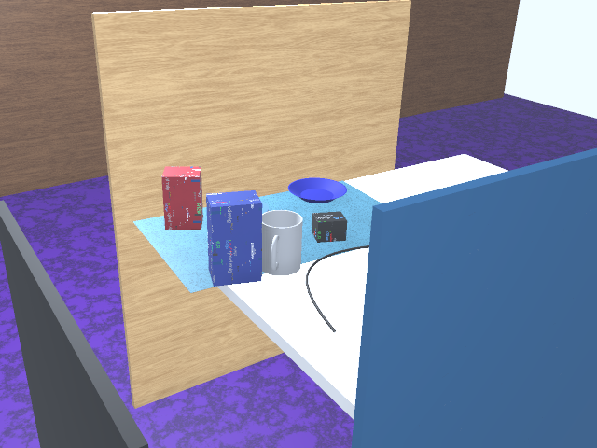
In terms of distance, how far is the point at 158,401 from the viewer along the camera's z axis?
2057 millimetres

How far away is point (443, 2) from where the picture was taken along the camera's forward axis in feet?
16.734

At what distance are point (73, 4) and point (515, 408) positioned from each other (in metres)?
3.168

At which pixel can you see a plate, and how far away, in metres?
(317, 189), 1.646 metres

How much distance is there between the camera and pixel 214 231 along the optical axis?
1.148 metres

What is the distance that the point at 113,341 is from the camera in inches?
92.42

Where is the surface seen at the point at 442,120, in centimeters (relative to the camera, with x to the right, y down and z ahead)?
(120.8, -86.4, 524.2)

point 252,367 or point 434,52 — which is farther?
point 434,52

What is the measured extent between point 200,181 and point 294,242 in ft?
0.971

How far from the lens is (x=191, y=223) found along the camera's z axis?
1.411 m

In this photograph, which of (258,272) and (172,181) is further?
(172,181)

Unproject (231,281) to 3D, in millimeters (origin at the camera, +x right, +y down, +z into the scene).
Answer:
(-128, 110, 1203)

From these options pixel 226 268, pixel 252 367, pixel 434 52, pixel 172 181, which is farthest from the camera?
pixel 434 52

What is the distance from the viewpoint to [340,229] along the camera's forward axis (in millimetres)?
1376

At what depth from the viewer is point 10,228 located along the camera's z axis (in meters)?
1.133

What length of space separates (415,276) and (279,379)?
4.754ft

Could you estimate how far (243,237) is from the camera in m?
1.170

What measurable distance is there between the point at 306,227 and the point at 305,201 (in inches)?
5.90
